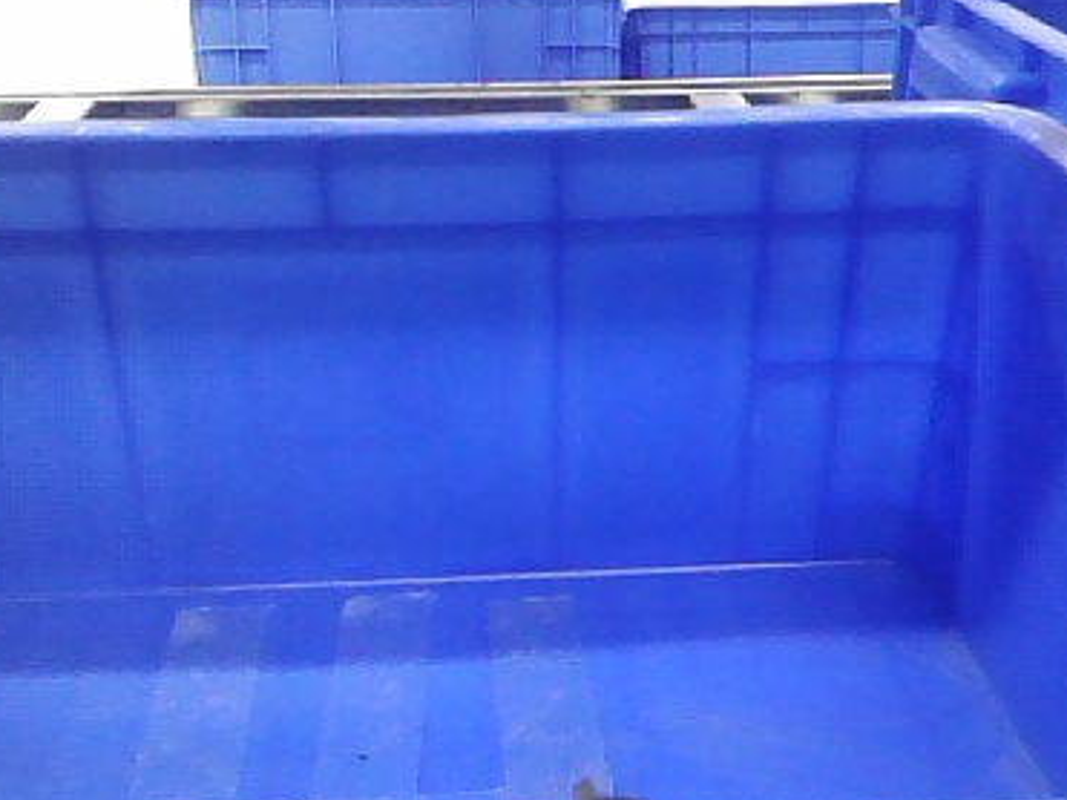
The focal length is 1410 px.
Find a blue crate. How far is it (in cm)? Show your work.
Location: (458, 15)
Edges: (194, 22), (620, 19)
Apparent span = √((620 − 194)² + (22 − 19)²) = 426 px
True span ≈ 43.7 cm
Distance from the camera = focal length × true span / apparent span = 1410 × 43.7 / 426 = 144.6 cm
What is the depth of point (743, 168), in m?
0.431
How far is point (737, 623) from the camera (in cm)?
47.9
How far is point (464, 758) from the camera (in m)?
0.424
